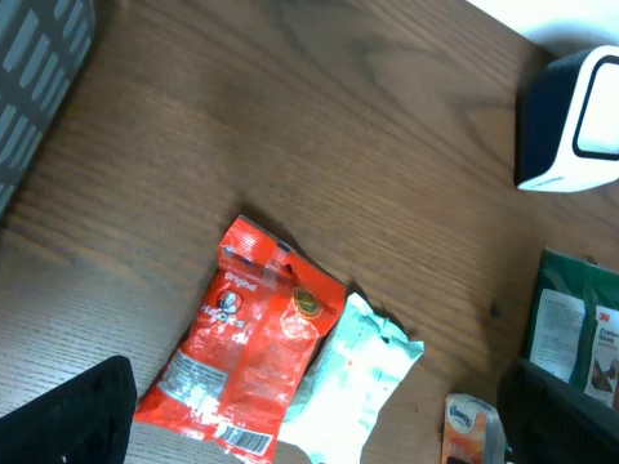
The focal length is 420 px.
- How far does the camera sit from the scanner at 588,114? I need it in cm. Leave out the unit.
= 35.2
- Need the farther of the surface at 507,425 and the surface at 564,161 from the camera.
= surface at 564,161
- What's farther from the viewpoint: the surface at 80,45 or the surface at 342,254?
= surface at 342,254
- Tell me the distance between the surface at 206,65 and the surface at 267,319. I need it in cm. Leave out the unit.
= 20.4
